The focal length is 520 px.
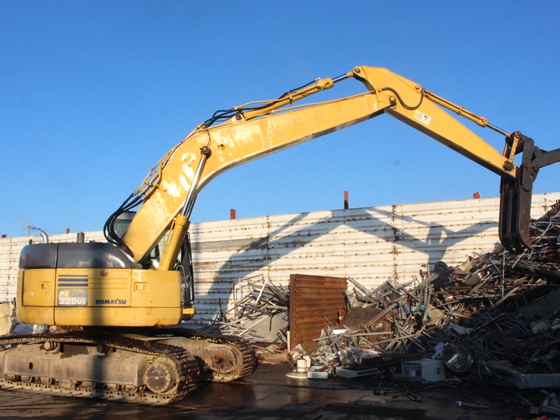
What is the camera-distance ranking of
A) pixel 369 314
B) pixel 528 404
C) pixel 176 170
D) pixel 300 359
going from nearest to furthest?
pixel 528 404 → pixel 176 170 → pixel 300 359 → pixel 369 314

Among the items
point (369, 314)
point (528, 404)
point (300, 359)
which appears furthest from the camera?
point (369, 314)

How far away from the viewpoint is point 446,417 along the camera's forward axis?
6.87 m

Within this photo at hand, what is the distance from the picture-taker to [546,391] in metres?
7.93

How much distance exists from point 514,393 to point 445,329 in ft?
10.7

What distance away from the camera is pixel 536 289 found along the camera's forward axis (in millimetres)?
11226

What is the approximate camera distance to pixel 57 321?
8.28 meters

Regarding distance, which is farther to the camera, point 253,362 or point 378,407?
point 253,362

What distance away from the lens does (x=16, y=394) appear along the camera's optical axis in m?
9.18

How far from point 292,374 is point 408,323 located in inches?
129

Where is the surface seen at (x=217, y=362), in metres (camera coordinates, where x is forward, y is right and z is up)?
(9.81, -1.18, -2.88)

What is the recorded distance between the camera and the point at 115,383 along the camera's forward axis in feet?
27.3

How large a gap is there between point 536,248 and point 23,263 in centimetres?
1085

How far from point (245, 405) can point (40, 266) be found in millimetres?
4060

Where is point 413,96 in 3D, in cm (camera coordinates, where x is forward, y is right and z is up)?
(937, 243, 207)

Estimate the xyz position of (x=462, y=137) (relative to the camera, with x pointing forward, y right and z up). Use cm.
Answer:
(934, 330, 131)

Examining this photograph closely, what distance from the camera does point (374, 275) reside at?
1483 cm

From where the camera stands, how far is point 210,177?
8.82m

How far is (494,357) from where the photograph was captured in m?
9.41

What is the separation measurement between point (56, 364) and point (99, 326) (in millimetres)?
1130

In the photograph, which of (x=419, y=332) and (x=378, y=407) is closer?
(x=378, y=407)

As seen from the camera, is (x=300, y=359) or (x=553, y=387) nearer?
(x=553, y=387)

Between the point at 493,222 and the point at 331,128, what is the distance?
7.18m
